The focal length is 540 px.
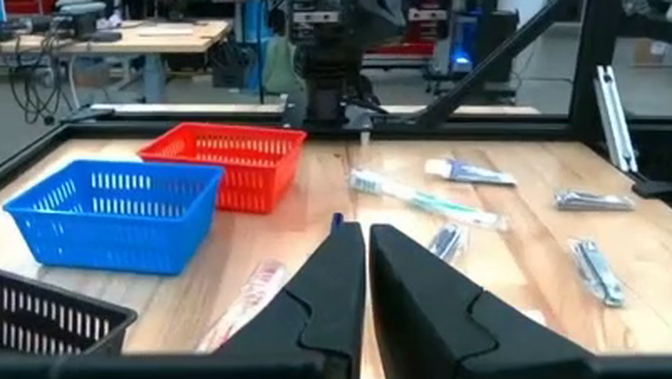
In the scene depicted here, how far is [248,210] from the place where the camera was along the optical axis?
1.778 ft

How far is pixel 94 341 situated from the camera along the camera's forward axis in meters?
0.319

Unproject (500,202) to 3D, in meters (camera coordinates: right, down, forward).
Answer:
(0.173, 0.012, 0.582)

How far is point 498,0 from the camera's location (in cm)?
375.1

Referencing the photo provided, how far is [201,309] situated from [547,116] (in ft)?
2.011

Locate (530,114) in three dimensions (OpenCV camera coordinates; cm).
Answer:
(29.2, -11.3, 82.0)

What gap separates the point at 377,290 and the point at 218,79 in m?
2.239

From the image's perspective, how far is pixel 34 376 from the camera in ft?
0.114

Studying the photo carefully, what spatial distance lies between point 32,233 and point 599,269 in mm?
456

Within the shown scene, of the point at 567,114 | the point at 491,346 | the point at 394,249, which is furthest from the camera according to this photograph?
the point at 567,114

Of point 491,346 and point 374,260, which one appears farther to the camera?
point 374,260

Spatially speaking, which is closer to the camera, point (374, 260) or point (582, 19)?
point (374, 260)

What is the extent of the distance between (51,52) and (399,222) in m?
1.825

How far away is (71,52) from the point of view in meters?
1.917

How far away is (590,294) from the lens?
429mm

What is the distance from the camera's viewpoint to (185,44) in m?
1.968

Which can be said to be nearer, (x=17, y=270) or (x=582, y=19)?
(x=17, y=270)

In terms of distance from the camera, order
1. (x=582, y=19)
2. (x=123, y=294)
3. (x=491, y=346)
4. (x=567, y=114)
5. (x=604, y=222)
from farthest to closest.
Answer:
(x=567, y=114)
(x=582, y=19)
(x=604, y=222)
(x=123, y=294)
(x=491, y=346)

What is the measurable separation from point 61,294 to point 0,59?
6.798 feet

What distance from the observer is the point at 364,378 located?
34.2 cm

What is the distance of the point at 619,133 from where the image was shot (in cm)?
69.0

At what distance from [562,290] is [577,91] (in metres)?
0.409

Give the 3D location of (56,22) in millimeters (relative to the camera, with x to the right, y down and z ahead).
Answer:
(-1092, -650, 2035)
